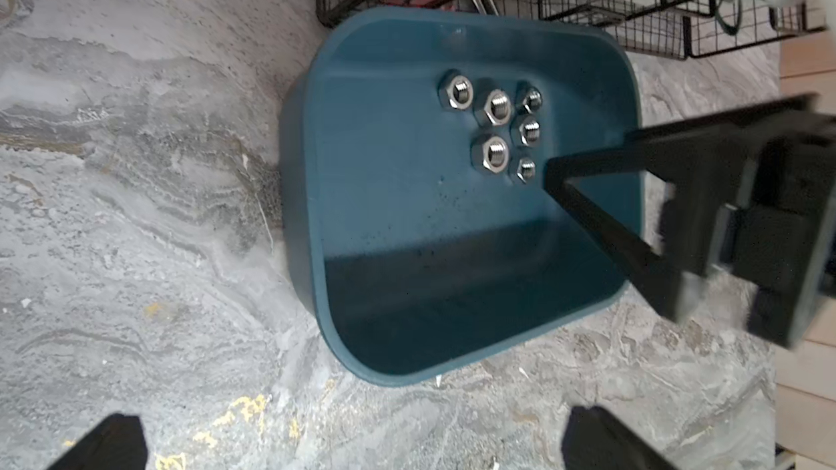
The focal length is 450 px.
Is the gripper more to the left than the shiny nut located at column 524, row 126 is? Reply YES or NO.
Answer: YES
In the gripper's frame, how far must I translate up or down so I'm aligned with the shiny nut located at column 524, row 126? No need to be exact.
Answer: Move 1 inch down.
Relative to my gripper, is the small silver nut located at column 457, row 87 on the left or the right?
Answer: Should be right.
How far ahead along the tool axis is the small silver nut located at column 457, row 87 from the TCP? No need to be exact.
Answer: Still 9 inches.
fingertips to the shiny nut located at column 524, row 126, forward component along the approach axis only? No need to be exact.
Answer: The shiny nut located at column 524, row 126: 9 inches.
